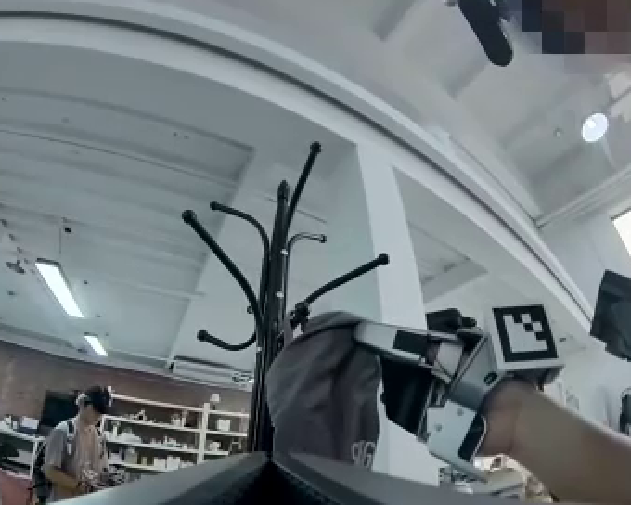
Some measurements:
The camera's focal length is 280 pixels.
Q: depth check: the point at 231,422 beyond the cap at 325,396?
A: yep
